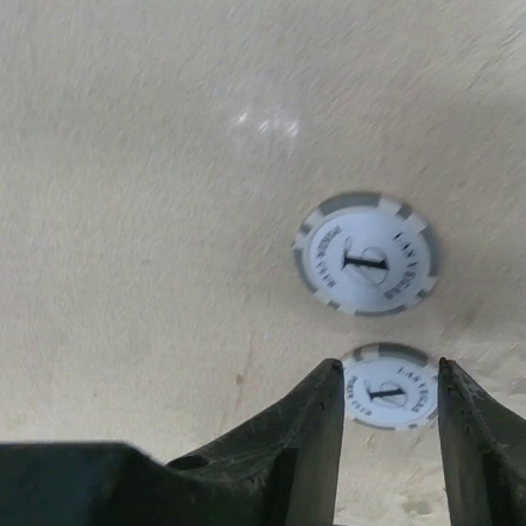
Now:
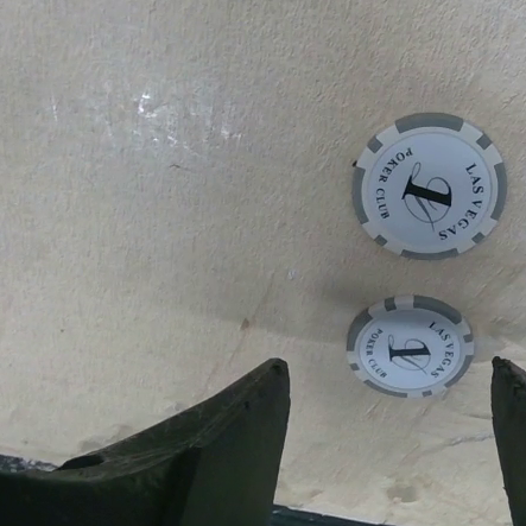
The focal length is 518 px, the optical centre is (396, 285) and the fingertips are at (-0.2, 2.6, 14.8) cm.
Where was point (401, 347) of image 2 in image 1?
[378, 390]
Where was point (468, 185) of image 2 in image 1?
[400, 251]
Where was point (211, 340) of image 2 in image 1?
[215, 393]
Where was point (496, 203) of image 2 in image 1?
[431, 262]
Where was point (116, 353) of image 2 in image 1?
[142, 408]
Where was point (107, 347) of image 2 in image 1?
[133, 404]
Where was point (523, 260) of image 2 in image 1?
[473, 306]
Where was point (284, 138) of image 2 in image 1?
[228, 229]
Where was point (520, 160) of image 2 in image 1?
[446, 222]
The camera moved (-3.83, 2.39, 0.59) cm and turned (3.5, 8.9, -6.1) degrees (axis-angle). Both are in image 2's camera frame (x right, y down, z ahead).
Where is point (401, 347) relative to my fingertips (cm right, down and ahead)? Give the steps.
Same point in image 1: (378, 390)
Lens distortion: small
With the camera's turn undone = (378, 390) rotated by (-3.5, -8.9, 6.1) degrees = (282, 419)
Shift in x = 282 - 401 = -119 px
Pixels from centre = 282 - 396 = -114 px
Depth = (focal length * move right - pixels from centre * move ahead) / shift = (518 * (-3.83) - (-114) * 0.59) / (-119) = (-1983.94 - (-67.26)) / (-119) = -1916.68 / (-119) = 16.1 cm
Right of the camera = (x - centre x) * depth / focal length = (401 - 396) * 16.1 / 518 = 0.2 cm
Down from the camera = (y - centre y) * depth / focal length = (347 - 285) * 16.1 / 518 = 1.9 cm
From the fingertips = (right, down, depth) - fingertips = (0.2, 1.9, 16.1) - (-0.2, 2.6, 14.8) = (0.4, -0.7, 1.3) cm
Between the fingers? maybe
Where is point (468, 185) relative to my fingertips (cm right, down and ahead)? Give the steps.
Same point in image 1: (400, 251)
Lens distortion: small
With the camera's turn undone = (400, 251) rotated by (-3.5, -8.9, 6.1) degrees = (321, 279)
Shift in x = 321 - 468 = -147 px
Pixels from centre = 321 - 396 = -75 px
Depth = (focal length * move right - pixels from centre * move ahead) / shift = (518 * (-3.83) - (-75) * 0.59) / (-147) = (-1983.94 - (-44.25)) / (-147) = -1939.69 / (-147) = 13.2 cm
Right of the camera = (x - centre x) * depth / focal length = (468 - 396) * 13.2 / 518 = 1.8 cm
Down from the camera = (y - centre y) * depth / focal length = (185 - 285) * 13.2 / 518 = -2.5 cm
From the fingertips = (right, down, depth) - fingertips = (1.8, -2.5, 13.2) - (-0.2, 2.6, 14.8) = (2.0, -5.1, -1.6) cm
Between the fingers? no
